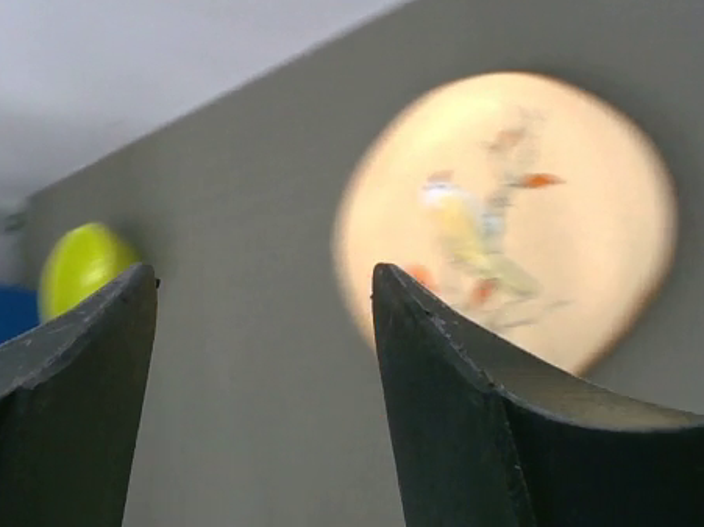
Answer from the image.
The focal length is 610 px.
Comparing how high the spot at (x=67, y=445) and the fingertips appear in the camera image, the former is lower.
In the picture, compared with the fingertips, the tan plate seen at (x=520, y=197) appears higher.
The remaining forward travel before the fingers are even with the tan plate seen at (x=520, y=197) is 16 centimetres.
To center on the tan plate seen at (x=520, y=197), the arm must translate right.
